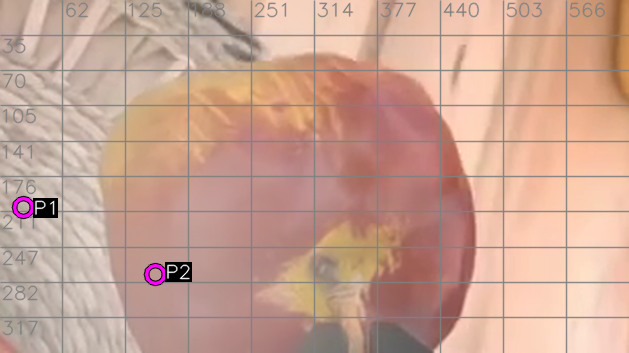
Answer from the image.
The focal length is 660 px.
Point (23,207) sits 216 mm from the camera.
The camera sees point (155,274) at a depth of 107 mm.
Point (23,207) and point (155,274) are 131 mm apart.
